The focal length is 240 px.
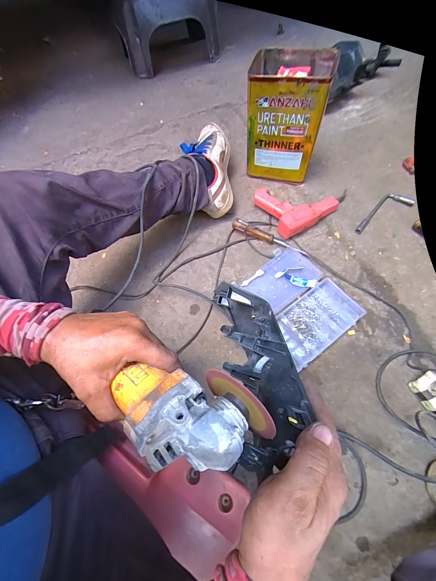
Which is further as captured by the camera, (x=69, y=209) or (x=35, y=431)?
(x=69, y=209)

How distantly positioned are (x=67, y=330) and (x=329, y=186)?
2.364ft

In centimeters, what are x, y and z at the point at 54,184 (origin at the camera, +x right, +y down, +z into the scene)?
(-25.6, -16.6, 38.3)

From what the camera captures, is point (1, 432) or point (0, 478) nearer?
point (0, 478)

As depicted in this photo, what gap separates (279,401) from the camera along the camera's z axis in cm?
25.0

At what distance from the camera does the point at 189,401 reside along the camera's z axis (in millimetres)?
219

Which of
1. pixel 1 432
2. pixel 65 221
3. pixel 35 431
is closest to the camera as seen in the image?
pixel 1 432

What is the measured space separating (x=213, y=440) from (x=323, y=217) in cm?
60.8

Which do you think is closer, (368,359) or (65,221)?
(65,221)

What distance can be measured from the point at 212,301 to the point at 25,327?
1.083ft

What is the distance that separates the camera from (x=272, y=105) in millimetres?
535

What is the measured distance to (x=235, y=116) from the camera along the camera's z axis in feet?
2.875

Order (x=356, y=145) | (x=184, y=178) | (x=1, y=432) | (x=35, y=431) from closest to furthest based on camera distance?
(x=1, y=432), (x=35, y=431), (x=184, y=178), (x=356, y=145)

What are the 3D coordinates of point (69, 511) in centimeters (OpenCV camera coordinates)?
(-15.9, 23.7, 26.2)

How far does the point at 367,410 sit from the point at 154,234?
61.3 cm

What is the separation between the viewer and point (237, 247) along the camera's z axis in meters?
0.610

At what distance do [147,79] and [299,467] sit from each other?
1.369m

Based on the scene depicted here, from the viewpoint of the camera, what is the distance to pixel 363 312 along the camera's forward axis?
0.503 metres

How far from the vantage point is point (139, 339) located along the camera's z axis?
24.6cm

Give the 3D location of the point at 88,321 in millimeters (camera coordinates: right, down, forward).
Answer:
(-135, 32, 255)

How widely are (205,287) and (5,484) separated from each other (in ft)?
1.401

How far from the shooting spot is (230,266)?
0.586 meters

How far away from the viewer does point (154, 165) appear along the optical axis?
49.9cm
